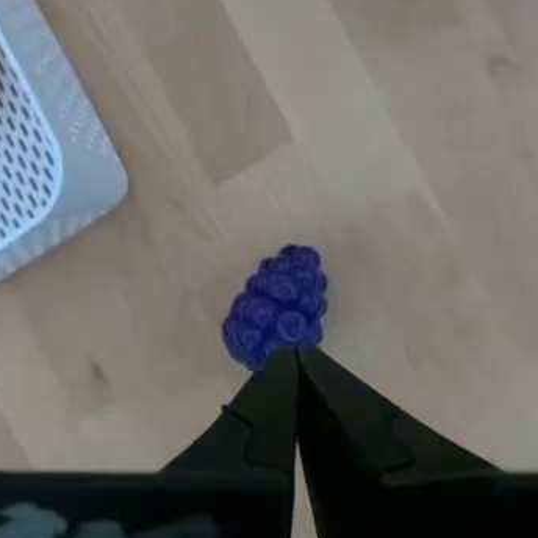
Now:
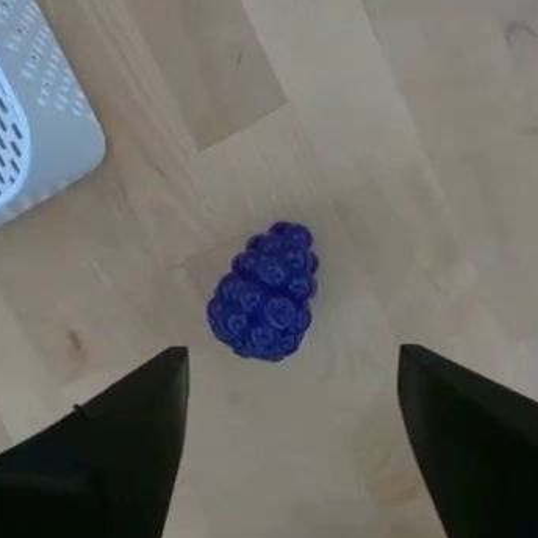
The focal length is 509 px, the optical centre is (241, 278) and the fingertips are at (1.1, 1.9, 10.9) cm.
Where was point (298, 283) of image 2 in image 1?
[308, 300]
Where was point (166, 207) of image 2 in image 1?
[183, 239]
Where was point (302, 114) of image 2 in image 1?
[308, 148]
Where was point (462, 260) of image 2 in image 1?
[467, 280]
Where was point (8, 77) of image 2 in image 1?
[44, 111]
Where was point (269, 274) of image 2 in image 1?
[281, 291]
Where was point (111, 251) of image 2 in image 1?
[132, 282]
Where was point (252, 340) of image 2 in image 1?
[265, 354]
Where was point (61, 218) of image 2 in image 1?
[86, 255]
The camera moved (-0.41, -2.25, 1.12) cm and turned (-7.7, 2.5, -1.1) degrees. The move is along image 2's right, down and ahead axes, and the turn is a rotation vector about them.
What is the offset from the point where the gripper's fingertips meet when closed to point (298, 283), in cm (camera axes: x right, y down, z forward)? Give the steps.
In image 1: (308, 300)
Lens distortion: small
Corrected for the turn = (308, 300) rotated by (7.7, -2.5, 1.1) degrees = (286, 233)
Disparity in y = 233 - 283 = -50 px
Pixels from centre = 233 - 278 = -45 px
Depth = (focal length * move down - pixels from centre * move ahead) / disparity = (509 * (-2.25) - (-45) * 1.12) / (-50) = (-1145.25 - (-50.4)) / (-50) = -1094.85 / (-50) = 21.9 cm
Right of the camera = (x - centre x) * depth / focal length = (298 - 241) * 21.9 / 509 = 2.5 cm
Down from the camera = (y - centre y) * depth / focal length = (283 - 278) * 21.9 / 509 = 0.2 cm
From the fingertips = (right, down, depth) - fingertips = (2.5, 0.2, 21.9) - (1.1, 1.9, 10.9) = (1.4, -1.7, 11.0) cm
Would the fingertips close on that exact spot? no
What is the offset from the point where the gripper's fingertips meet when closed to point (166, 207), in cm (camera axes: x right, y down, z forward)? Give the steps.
In image 1: (183, 239)
Lens distortion: small
Corrected for the turn = (183, 239) rotated by (7.7, -2.5, 1.1) degrees = (160, 167)
Disparity in y = 167 - 207 = -40 px
Pixels from centre = 167 - 278 = -111 px
Depth = (focal length * move down - pixels from centre * move ahead) / disparity = (509 * (-2.25) - (-111) * 1.12) / (-40) = (-1145.25 - (-124.32)) / (-40) = -1020.93 / (-40) = 25.5 cm
Right of the camera = (x - centre x) * depth / focal length = (166 - 241) * 25.5 / 509 = -3.8 cm
Down from the camera = (y - centre y) * depth / focal length = (207 - 278) * 25.5 / 509 = -3.6 cm
From the fingertips = (right, down, depth) - fingertips = (-3.8, -3.6, 25.5) - (1.1, 1.9, 10.9) = (-4.9, -5.5, 14.6) cm
Would the fingertips close on that exact spot? no
